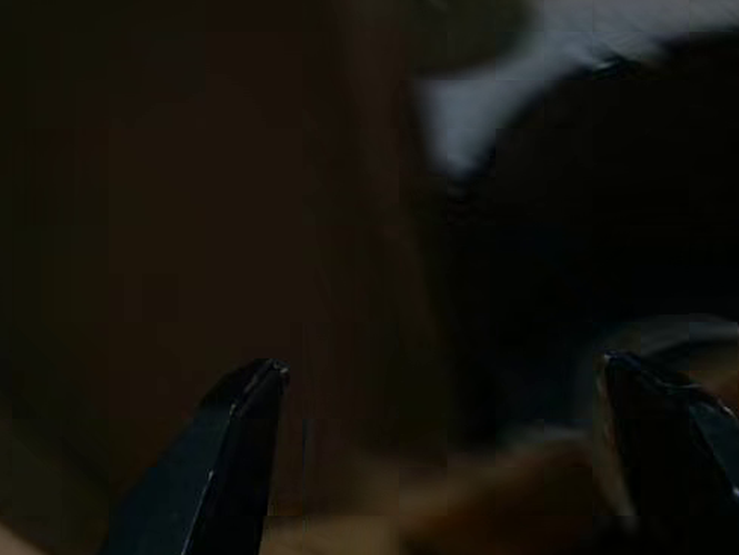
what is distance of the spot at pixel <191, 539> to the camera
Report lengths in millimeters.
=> 67 millimeters or so.
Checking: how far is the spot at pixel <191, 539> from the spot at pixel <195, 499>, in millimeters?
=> ~5 millimeters
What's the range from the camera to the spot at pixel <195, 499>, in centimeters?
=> 7.1 centimeters, roughly.
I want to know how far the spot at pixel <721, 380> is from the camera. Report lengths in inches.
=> Maybe 14.2 inches.
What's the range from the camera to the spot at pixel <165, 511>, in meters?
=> It's roughly 0.070 meters from the lens.
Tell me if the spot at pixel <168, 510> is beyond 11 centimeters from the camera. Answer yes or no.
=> No
